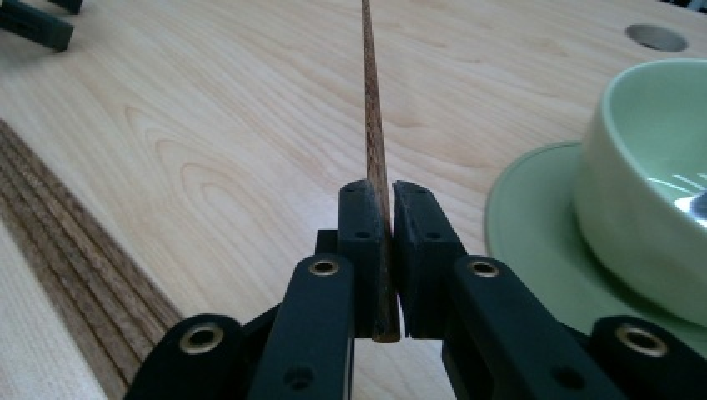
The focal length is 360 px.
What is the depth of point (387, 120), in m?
0.240
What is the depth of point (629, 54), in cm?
30.1
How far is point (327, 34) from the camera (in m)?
0.312
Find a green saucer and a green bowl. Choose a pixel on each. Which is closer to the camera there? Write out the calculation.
Green saucer: at (536, 207), depth ~ 19.0 cm
Green bowl: at (644, 207), depth ~ 11.7 cm
Comparison: 11.7 < 19.0
Closer: green bowl
